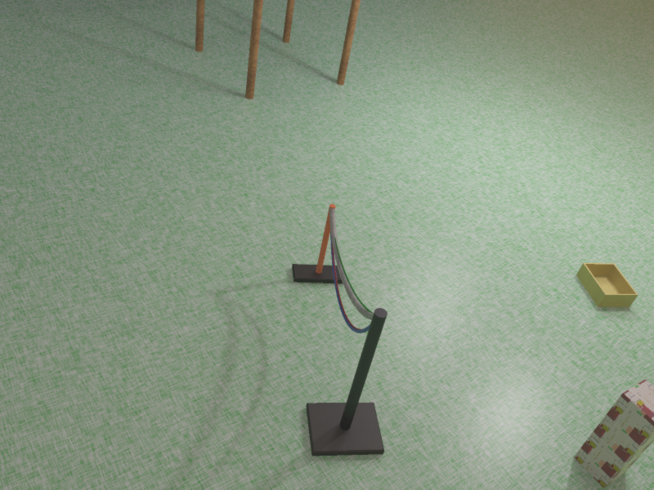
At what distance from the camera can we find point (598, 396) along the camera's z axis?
1.293 m

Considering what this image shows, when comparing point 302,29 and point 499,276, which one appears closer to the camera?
point 499,276

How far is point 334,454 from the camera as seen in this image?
1.080m

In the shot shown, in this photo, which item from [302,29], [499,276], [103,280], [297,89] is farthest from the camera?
[302,29]

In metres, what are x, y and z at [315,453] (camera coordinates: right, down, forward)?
(-0.019, 0.363, 1.070)

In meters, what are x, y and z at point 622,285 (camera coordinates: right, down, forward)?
(0.749, 0.103, 1.562)

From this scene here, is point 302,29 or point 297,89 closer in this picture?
point 297,89

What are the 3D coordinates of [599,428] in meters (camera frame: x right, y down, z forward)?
(0.486, 0.327, 1.098)

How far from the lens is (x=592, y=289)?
5.053 feet

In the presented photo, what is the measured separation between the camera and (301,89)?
2.170 m

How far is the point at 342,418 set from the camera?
3.606ft

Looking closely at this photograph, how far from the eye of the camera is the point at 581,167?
2067mm

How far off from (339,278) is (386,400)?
0.331 meters

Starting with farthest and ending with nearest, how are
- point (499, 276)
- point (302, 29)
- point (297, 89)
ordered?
point (302, 29) > point (297, 89) > point (499, 276)

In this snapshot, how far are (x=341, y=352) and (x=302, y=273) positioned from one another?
0.229 meters

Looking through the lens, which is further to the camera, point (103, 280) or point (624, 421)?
point (103, 280)

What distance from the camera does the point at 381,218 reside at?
165.4cm

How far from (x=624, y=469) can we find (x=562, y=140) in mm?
1361

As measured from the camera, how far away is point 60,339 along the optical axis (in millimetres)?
1178

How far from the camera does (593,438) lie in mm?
1116

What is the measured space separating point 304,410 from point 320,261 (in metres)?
0.371

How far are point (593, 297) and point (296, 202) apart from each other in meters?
0.793

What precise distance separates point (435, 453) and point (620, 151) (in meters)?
1.560
